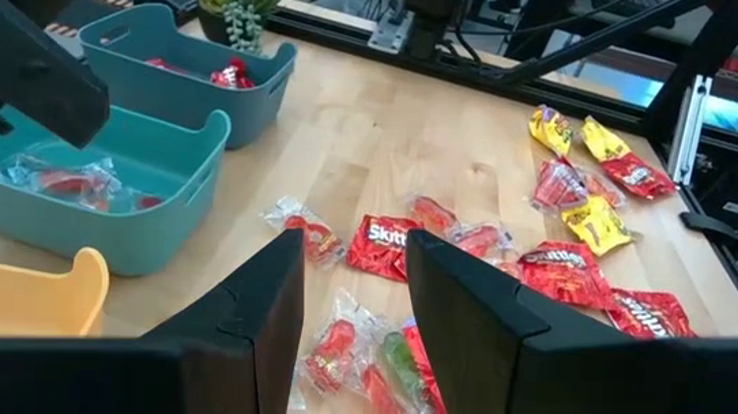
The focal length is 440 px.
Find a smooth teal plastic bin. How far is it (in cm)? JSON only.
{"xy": [165, 155], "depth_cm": 39.9}
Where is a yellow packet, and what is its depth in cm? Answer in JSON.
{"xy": [592, 221], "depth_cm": 43.7}
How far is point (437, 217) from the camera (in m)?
0.432
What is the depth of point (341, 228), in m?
0.399
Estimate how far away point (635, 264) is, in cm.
42.5
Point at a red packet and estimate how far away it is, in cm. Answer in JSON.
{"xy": [650, 317], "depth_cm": 35.6}
